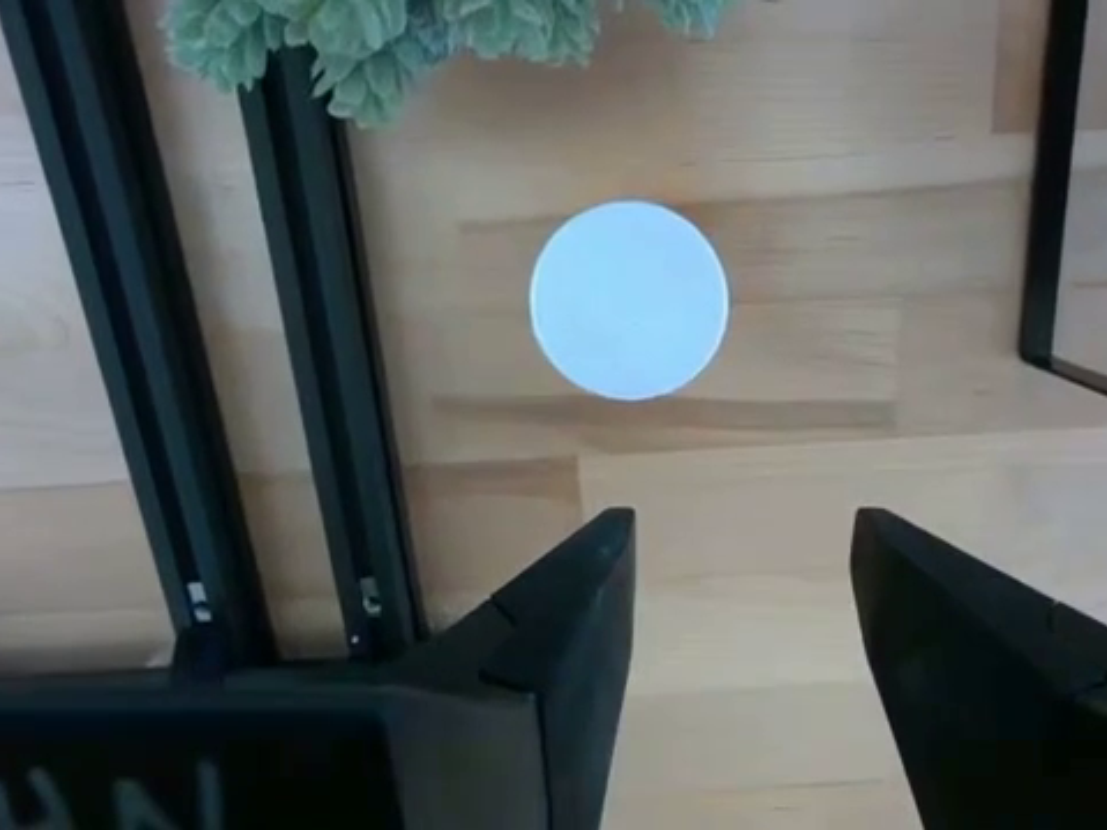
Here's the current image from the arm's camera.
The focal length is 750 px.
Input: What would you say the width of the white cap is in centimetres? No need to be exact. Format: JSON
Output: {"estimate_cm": 4}
